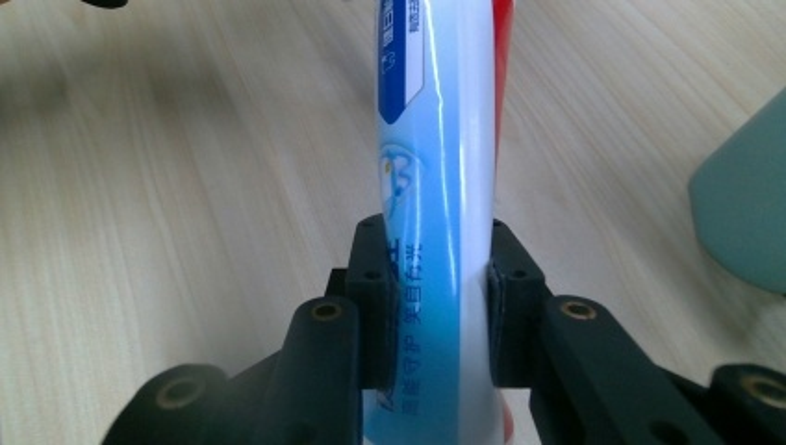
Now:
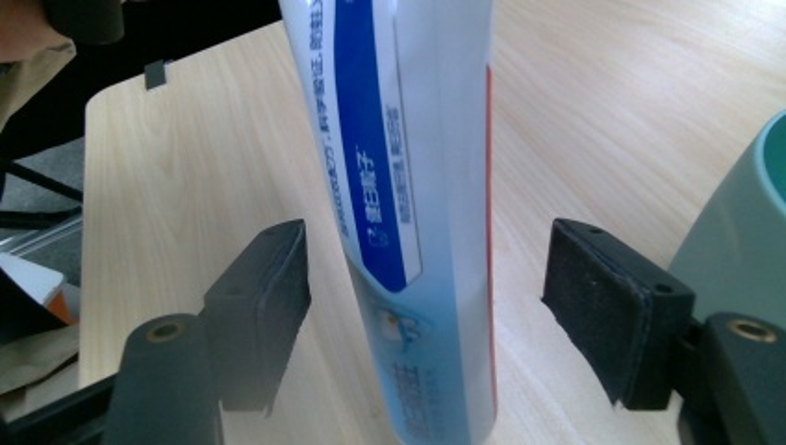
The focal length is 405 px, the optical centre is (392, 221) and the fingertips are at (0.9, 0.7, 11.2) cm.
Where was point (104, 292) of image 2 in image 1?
[6, 175]
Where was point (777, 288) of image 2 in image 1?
out of view
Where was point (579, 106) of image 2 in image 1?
out of view
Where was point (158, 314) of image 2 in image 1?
[84, 204]
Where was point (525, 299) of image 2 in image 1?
[537, 198]
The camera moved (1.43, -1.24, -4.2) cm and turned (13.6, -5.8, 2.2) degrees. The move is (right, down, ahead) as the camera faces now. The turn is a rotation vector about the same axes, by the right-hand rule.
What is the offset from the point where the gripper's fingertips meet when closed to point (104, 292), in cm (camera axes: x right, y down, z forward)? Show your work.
Match in image 1: (6, 175)
Lens distortion: small
Corrected for the turn = (6, 175) rotated by (-13.6, 5.8, -2.2) degrees = (76, 284)
Parallax in x = 76 - 104 = -28 px
Pixels from centre = 76 - 392 = -316 px
Depth = (focal length * move right - pixels from centre * move ahead) / parallax = (405 * 1.43 - (-316) * (-4.2)) / (-28) = (579.15 - 1327.2) / (-28) = -748.05 / (-28) = 26.7 cm
Right of the camera ~ -19.2 cm
Down from the camera ~ 4.7 cm
From the fingertips = (right, down, depth) - fingertips = (-19.2, 4.7, 26.7) - (0.9, 0.7, 11.2) = (-20.1, 4.0, 15.5) cm
Between the fingers? no
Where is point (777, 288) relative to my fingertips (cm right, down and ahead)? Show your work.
Match in image 1: out of view, so can't triangulate
Estimated depth ~ 13.4 cm
Right of the camera ~ 12.9 cm
Down from the camera ~ 2.2 cm
From the fingertips = (right, down, depth) - fingertips = (12.9, 2.2, 13.4) - (0.9, 0.7, 11.2) = (12.0, 1.5, 2.2) cm
Between the fingers? no
